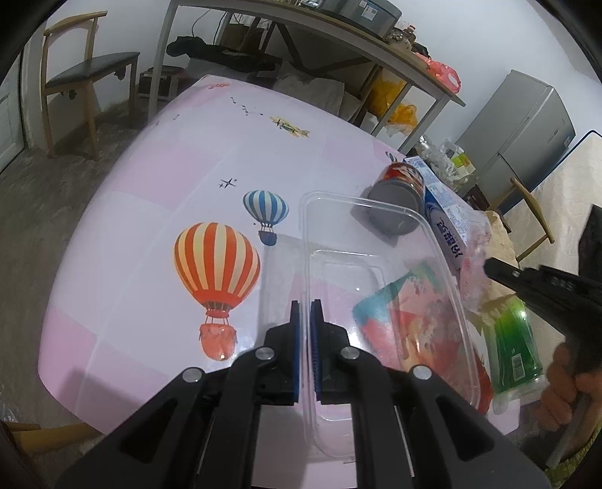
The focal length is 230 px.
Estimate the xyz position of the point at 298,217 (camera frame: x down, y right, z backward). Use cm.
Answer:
(-3.2, -0.3, -20.8)

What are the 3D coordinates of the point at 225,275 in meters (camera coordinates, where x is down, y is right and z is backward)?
(0.015, -0.049, -0.145)

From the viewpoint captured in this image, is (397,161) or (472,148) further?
(472,148)

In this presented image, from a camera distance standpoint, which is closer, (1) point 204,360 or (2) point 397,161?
(1) point 204,360

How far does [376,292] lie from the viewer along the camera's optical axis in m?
0.190

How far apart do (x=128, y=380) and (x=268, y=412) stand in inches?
3.14

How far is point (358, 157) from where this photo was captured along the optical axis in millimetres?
357

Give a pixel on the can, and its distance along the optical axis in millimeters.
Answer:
[398,191], 228 millimeters

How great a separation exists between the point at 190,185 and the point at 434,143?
2.329m

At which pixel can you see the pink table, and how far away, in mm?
[150, 210], 146 mm

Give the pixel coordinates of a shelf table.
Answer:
[338, 30]

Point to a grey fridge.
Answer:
(526, 128)

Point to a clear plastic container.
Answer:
(379, 241)

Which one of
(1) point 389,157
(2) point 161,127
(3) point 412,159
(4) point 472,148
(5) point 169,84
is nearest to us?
(2) point 161,127

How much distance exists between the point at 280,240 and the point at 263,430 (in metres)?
0.136

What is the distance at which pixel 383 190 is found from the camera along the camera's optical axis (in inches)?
9.29

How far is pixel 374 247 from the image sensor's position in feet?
0.727

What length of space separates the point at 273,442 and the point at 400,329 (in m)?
0.133

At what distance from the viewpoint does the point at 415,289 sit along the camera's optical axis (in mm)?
202

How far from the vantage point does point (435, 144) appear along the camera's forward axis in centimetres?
177.3

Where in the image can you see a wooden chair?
(82,75)

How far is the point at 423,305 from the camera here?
194mm

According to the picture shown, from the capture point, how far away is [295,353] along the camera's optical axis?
0.275ft
